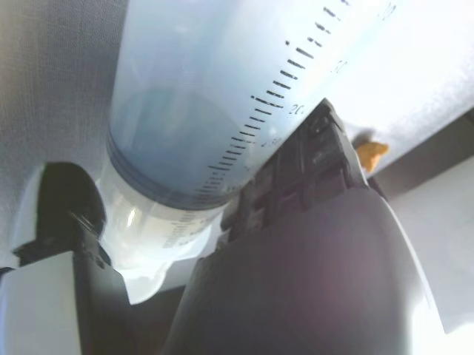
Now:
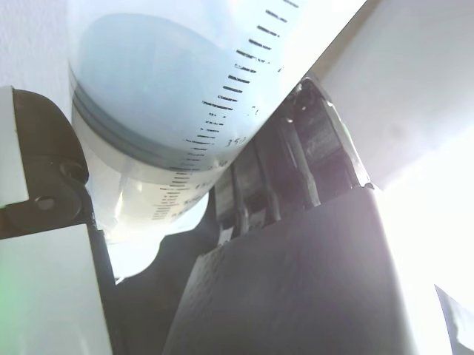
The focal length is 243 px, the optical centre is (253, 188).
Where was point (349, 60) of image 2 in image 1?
[438, 191]
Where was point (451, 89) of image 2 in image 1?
out of view
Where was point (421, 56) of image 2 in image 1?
out of view
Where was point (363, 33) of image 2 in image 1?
[458, 172]
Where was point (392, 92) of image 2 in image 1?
out of view
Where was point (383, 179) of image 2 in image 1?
[456, 318]
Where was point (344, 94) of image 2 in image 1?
[425, 220]
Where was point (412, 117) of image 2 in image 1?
out of view
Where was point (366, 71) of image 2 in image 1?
[456, 208]
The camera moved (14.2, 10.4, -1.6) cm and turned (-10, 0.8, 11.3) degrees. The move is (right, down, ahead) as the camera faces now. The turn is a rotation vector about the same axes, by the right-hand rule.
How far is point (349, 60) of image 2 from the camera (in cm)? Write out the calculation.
Match in image 1: (438, 191)
Lens distortion: small
With the camera's turn undone = (438, 191) rotated by (10, -0.8, -11.3) degrees = (430, 112)
Shift in x = 430 - 349 = 81 px
Pixels from centre = 430 - 253 = 177 px
Depth = (focal length × move right - pixels from centre × move ahead) / shift = (243 × 14.2 - 177 × (-1.6)) / 81 = (3450.6 - (-283.2)) / 81 = 3733.8 / 81 = 46.1 cm
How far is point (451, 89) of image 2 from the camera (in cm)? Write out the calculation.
Match in image 1: out of view, so can't triangulate
Estimated depth ≈ 36.9 cm
